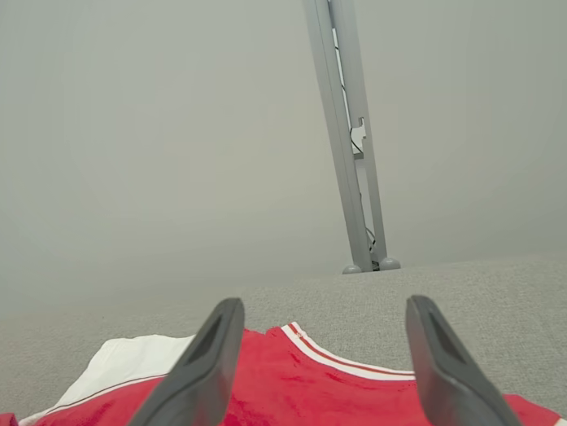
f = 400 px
### Distance of the surface at (289, 300) from the lens? Use millimetres. Reply in plain English.
Maybe 412 mm.

### In this picture, how far from the camera is the surface at (268, 218)? Use millimetres. Reply in plain English.
It's about 756 mm away.

### Depth of the surface at (521, 167) from the viewer? Use millimetres. Reply in plain English.
Approximately 631 mm.

### Calculate the distance from the surface at (34, 206) to the surface at (268, 218). Use millimetres. Reply in plain English.
471 mm or so.

### What is the Euclidean distance between the surface at (143, 68) and the surface at (27, 129)? Use millimetres. Reply in plain English.
roughly 262 mm

### Is the surface at (476, 14) more distant from the camera than 1000 mm?
No

### Compute the depth of the surface at (34, 206) in camera coordinates. Use millimetres. Reply in plain English.
Estimated at 841 mm.

### Can you tell how far the surface at (143, 68) is from the camera? Use millimetres. Reply in plain English.
I'd say 720 mm.

